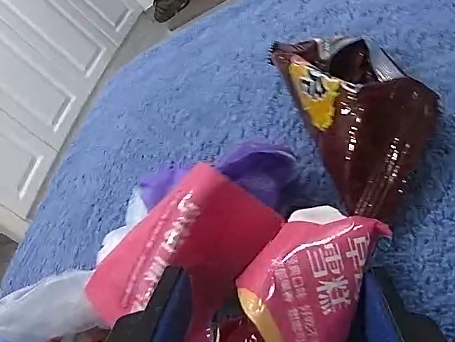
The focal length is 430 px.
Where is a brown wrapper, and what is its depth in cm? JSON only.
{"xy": [369, 116], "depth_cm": 12.8}
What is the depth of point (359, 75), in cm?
16.0
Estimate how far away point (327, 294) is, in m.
0.106
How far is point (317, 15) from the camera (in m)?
0.240
